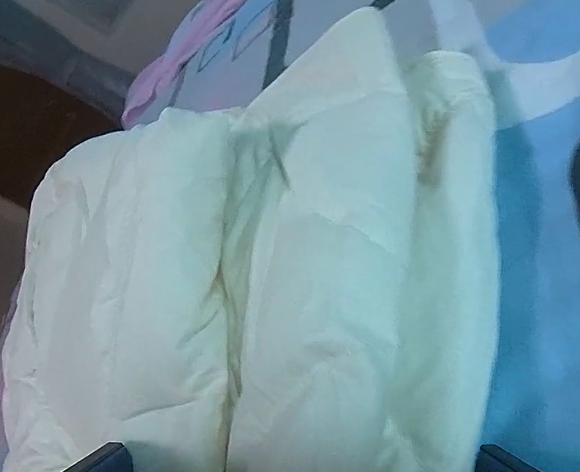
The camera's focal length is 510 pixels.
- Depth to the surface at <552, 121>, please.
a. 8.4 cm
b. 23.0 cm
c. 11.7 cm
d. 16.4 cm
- d
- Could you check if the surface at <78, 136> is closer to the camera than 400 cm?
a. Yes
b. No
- a
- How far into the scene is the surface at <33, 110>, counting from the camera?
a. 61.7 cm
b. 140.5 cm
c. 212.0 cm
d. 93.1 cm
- c
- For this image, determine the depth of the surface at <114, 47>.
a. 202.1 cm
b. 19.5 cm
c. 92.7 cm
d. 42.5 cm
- a
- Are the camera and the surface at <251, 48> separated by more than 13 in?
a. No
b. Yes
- b
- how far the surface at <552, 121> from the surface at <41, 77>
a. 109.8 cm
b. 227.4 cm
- b
